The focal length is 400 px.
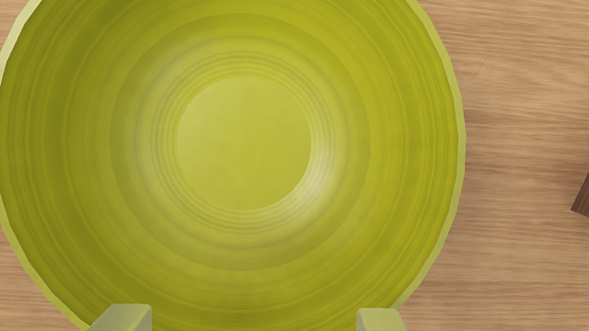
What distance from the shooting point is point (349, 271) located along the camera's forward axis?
188 mm

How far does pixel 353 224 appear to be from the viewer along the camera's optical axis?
19.9 cm

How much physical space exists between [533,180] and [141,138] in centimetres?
21.4

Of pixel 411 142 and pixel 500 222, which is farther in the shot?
pixel 500 222

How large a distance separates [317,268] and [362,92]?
8.8 cm

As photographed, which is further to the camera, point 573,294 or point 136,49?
point 573,294

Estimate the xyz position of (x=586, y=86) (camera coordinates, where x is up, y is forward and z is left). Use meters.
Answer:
(0.043, 0.222, -0.160)

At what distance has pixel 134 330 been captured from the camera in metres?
0.118

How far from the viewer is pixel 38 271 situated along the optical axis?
0.490 ft

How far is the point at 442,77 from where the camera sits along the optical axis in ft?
0.496

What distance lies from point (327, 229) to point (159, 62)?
0.116 m

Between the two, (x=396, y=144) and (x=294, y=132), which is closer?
(x=396, y=144)

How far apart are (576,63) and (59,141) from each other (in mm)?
261

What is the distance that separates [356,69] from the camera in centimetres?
19.0

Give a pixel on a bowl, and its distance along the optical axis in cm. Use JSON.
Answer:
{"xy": [228, 157], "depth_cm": 21.1}

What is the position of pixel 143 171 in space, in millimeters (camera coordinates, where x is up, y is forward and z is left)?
(-3, 203, 76)

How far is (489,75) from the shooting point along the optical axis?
0.218 m

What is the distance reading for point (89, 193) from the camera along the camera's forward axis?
0.183 metres
